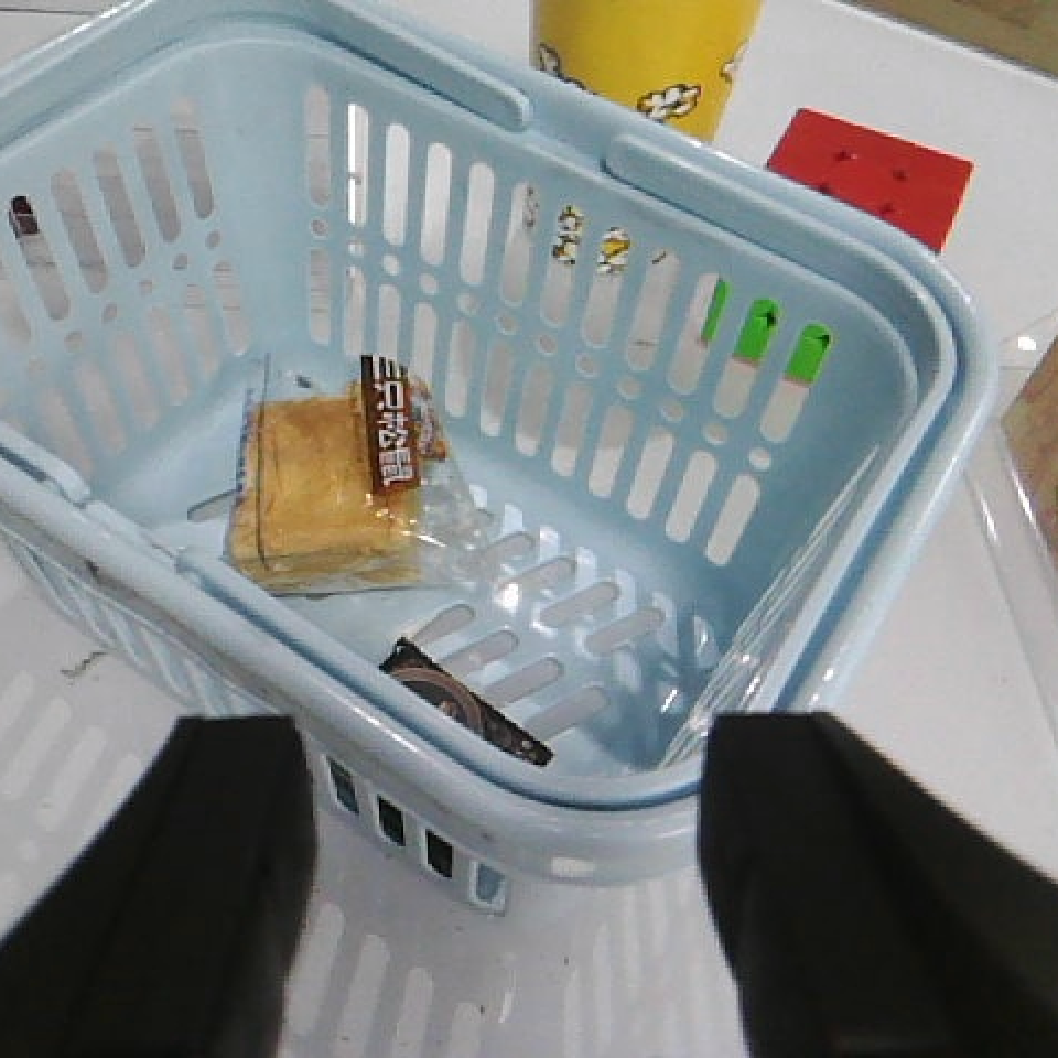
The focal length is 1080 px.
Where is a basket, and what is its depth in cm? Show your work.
Position in the image: (710, 384)
Edges: (159, 679), (557, 83)
Apparent size = sqrt((557 - 159)^2 + (679 - 83)^2) = 717 px
True size ≈ 25.4 cm
Depth = focal length * true size / apparent size = 1080 * 25.4 / 717 = 38.3 cm
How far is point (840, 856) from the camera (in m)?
0.09
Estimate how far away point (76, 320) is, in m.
0.41
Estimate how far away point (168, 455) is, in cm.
48.7
